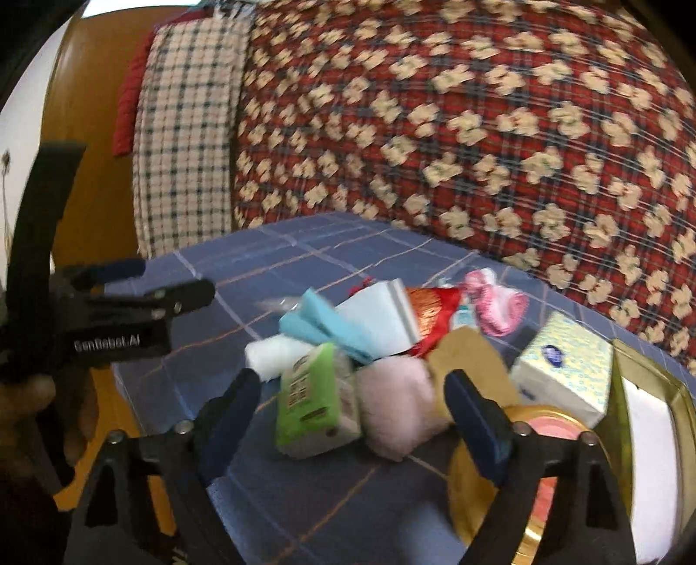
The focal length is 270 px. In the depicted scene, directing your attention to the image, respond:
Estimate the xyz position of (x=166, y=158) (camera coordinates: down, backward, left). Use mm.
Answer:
(-492, -671, 644)

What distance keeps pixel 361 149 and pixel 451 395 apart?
1.972ft

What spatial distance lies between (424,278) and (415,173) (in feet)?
0.89

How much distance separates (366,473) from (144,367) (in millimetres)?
202

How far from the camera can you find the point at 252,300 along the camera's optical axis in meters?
0.29

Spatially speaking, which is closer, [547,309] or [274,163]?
[547,309]

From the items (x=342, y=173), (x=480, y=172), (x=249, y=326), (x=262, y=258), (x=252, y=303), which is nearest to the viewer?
(x=249, y=326)

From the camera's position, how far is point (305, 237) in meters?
0.48

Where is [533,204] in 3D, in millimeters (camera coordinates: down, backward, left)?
(-176, -387, -337)

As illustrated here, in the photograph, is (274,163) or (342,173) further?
(274,163)

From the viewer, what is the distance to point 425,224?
1.829ft

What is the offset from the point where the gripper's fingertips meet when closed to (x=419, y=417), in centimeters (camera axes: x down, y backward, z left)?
(3.7, -2.1, -4.1)

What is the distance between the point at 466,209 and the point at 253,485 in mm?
542

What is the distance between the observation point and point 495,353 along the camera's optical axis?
0.583 ft

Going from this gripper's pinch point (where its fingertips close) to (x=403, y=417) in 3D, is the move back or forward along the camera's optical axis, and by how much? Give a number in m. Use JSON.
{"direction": "forward", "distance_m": 0.020}

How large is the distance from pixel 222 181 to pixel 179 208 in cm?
18.9

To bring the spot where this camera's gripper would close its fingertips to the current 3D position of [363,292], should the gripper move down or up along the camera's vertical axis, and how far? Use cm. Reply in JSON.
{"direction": "up", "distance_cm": 4.2}

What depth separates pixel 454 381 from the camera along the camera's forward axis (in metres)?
0.10

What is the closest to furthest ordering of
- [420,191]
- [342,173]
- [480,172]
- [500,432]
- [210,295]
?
1. [500,432]
2. [210,295]
3. [480,172]
4. [420,191]
5. [342,173]

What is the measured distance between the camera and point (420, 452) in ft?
0.51

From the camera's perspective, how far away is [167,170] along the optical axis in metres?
0.69

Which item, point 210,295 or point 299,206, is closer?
point 210,295

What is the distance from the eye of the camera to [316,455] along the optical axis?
0.15 meters

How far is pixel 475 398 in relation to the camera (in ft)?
0.28

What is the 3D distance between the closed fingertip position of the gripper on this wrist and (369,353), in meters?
0.06

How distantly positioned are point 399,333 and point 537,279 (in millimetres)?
413

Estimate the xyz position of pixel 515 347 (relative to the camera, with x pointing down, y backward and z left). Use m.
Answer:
(0.055, -0.263, -0.189)
